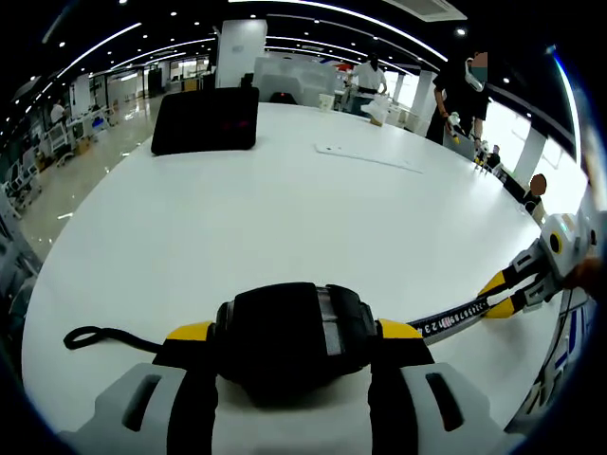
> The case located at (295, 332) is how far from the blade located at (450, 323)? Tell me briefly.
Just about 19.2 centimetres.
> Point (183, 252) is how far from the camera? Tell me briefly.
Looks like 18.2 centimetres.
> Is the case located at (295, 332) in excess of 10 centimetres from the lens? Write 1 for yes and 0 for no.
0
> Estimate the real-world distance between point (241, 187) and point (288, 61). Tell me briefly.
approx 97.2 centimetres
